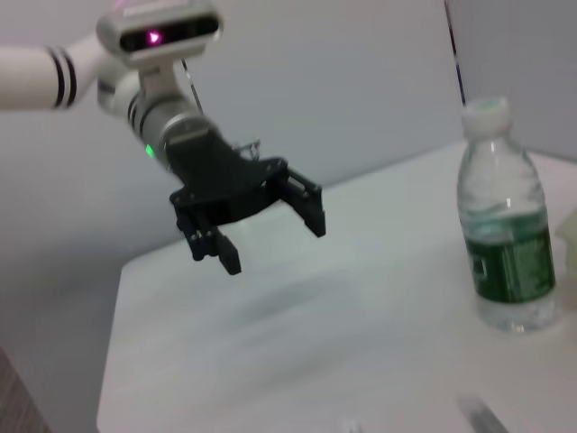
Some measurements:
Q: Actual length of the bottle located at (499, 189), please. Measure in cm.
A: 17.8 cm.
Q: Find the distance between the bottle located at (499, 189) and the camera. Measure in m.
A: 0.380 m.
